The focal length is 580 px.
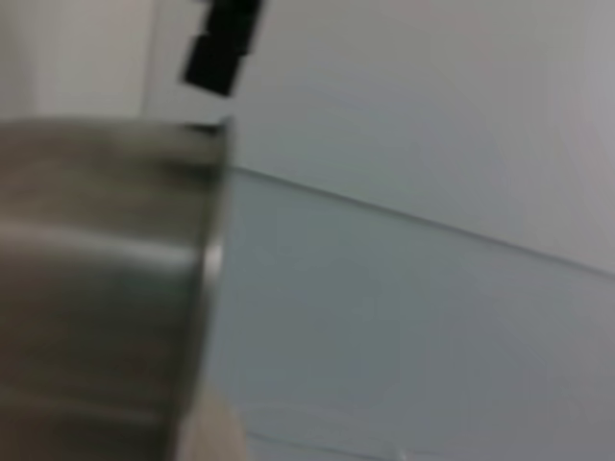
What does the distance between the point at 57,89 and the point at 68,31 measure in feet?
0.123

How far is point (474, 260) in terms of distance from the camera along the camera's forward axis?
74.4cm

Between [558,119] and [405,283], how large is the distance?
0.264 m

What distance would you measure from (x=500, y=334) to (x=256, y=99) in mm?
414

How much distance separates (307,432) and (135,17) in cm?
45.1

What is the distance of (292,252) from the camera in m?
0.699

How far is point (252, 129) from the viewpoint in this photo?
70.8 cm

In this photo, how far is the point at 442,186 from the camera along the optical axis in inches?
29.16

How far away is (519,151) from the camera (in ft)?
2.339

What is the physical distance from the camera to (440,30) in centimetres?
63.8

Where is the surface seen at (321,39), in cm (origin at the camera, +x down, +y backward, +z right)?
(-21.2, -64.5, 0.8)

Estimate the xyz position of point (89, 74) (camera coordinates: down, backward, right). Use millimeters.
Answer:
(-119, -444, -170)

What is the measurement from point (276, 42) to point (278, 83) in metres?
0.046

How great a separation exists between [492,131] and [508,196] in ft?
0.309

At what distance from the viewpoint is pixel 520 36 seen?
640 millimetres

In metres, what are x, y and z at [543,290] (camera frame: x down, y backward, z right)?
(0.076, -0.754, 0.295)

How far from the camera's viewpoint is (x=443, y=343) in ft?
2.312

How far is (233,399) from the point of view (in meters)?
0.612
